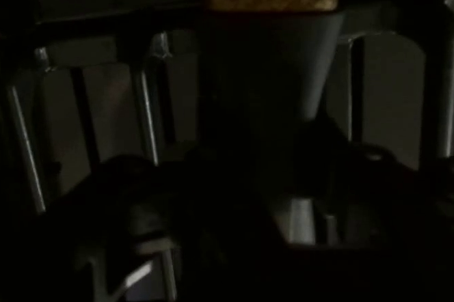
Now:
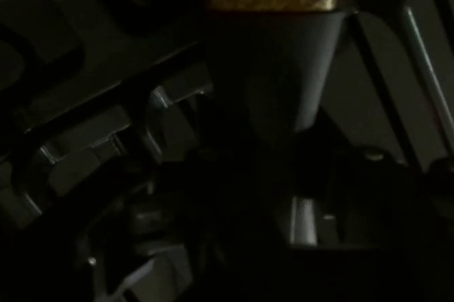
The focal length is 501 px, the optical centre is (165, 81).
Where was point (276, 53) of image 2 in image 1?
moved
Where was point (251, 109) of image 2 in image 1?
moved
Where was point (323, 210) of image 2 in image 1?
on the gripper
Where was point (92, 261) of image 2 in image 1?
on the gripper
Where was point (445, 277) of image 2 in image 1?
on the gripper
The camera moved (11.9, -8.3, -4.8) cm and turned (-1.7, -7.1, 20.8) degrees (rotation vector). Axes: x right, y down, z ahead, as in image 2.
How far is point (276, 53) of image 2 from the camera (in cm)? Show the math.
Same point in image 1: it moved, so can't triangulate
Depth by eye ≈ 14.1 cm
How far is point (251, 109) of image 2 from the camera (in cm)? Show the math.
Same point in image 1: it moved, so can't triangulate
Depth by eye ≈ 14.5 cm
